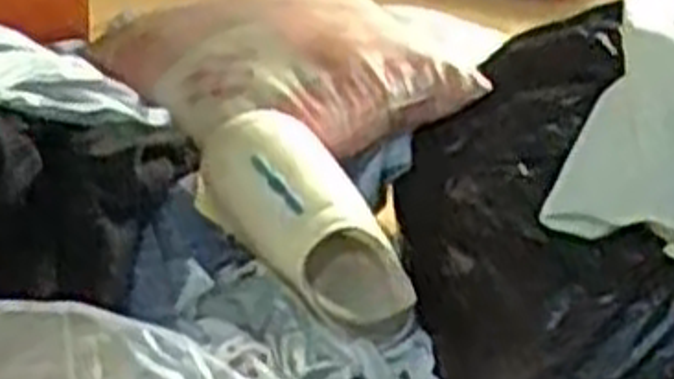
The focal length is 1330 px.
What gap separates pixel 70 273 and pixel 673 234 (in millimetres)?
542

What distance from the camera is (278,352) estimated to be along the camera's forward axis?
119.9cm

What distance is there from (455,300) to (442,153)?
163 millimetres

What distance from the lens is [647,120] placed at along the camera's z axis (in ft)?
4.00

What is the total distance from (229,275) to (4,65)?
29.9 centimetres

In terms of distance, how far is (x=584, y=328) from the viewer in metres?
1.17

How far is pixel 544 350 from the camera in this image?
3.848 ft

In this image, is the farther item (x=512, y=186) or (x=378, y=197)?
(x=378, y=197)

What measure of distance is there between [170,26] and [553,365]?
1.870 feet

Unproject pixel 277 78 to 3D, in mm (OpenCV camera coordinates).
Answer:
(-59, -109, 1302)

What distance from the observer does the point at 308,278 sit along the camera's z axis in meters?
1.24

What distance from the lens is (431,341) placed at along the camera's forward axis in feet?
4.14

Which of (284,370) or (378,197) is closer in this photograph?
(284,370)

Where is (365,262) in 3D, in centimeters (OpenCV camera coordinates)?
(2.6, 6.8, 124.4)

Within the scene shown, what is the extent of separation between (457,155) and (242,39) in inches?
11.15

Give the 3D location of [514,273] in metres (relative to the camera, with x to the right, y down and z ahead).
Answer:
(0.159, 0.075, 1.203)

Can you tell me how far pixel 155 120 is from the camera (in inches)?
51.89

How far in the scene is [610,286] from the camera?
1.17 meters

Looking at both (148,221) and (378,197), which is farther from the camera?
(378,197)

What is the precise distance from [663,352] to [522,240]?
0.16 metres

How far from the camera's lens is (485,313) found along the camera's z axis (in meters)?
1.20
